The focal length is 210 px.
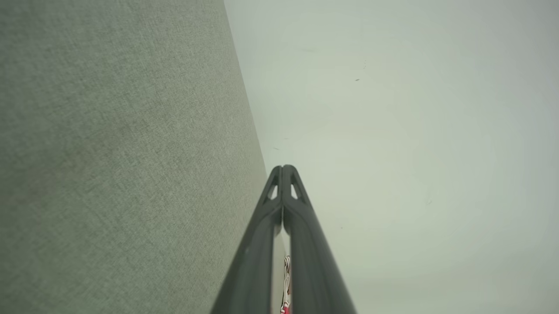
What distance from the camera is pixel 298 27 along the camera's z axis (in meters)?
0.423

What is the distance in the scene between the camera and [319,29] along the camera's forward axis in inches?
16.73
